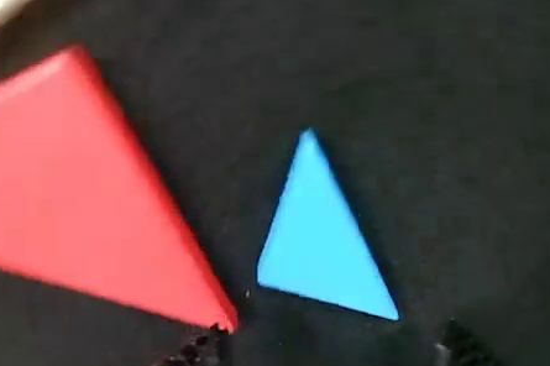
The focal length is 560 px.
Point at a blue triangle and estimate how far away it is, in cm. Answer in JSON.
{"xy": [319, 244], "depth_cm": 13.0}
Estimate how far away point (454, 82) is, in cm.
12.0
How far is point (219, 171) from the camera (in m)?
0.13
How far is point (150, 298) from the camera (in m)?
0.14
